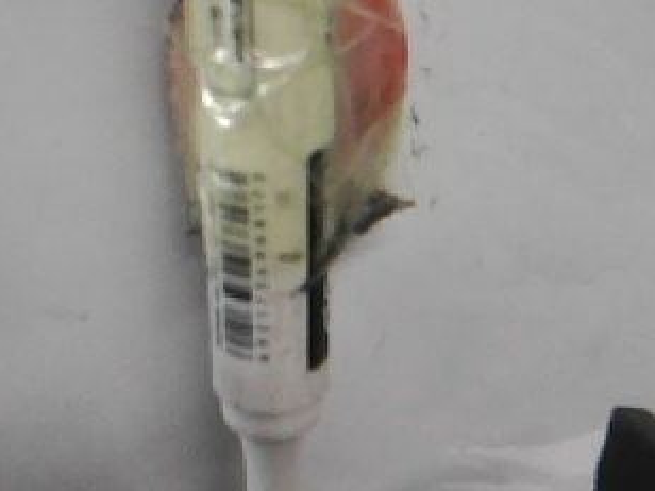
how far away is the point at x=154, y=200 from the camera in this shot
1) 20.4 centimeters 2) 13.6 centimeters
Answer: 2) 13.6 centimeters
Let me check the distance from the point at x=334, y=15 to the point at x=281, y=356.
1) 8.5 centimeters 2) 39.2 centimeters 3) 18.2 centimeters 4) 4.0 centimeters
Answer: 4) 4.0 centimeters
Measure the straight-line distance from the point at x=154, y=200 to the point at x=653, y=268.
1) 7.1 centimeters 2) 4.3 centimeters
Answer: 1) 7.1 centimeters
